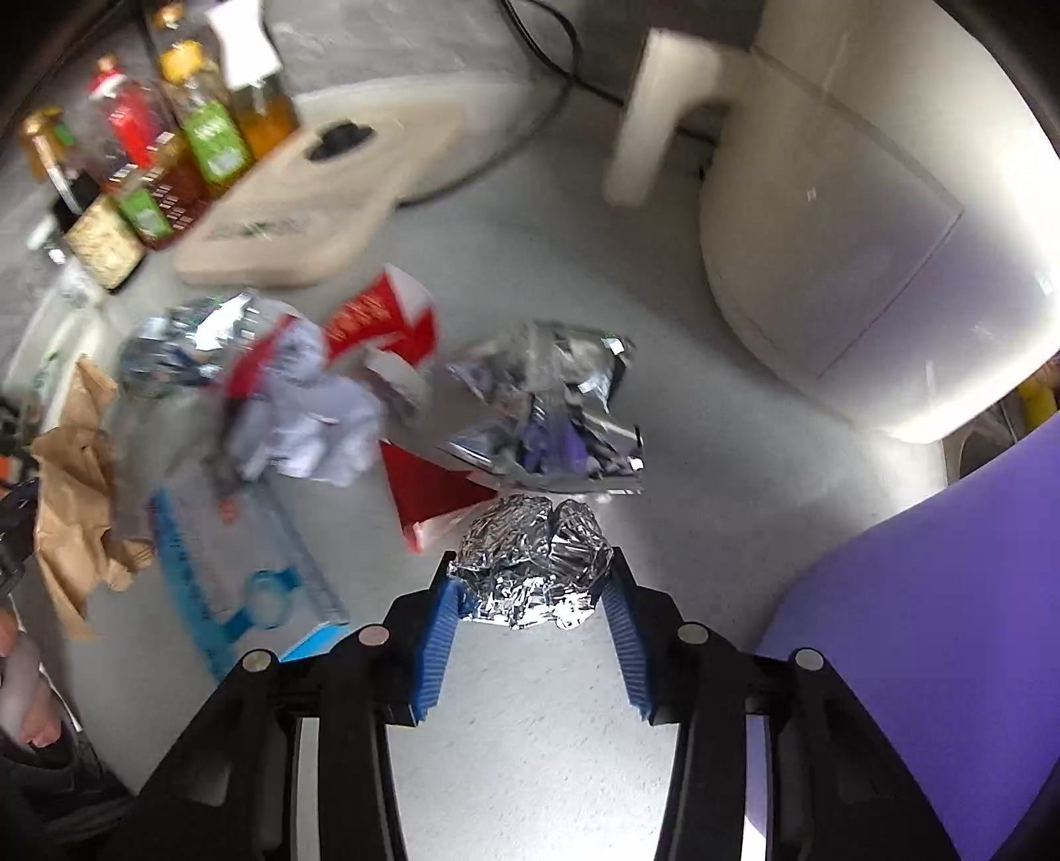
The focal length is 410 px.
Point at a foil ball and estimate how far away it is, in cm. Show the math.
Location: (530, 570)
Endpoints: (458, 558), (608, 568)
Apparent span = sqrt((608 - 458)**2 + (568 - 558)**2) = 150 px
Actual span ~ 4.2 cm
Distance from the camera = focal length * actual span / apparent span = 410 * 4.2 / 150 = 11.5 cm
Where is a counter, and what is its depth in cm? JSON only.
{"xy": [530, 729], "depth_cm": 12.5}
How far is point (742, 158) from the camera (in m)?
0.128
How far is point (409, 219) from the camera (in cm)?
21.7
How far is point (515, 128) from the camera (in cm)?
26.3
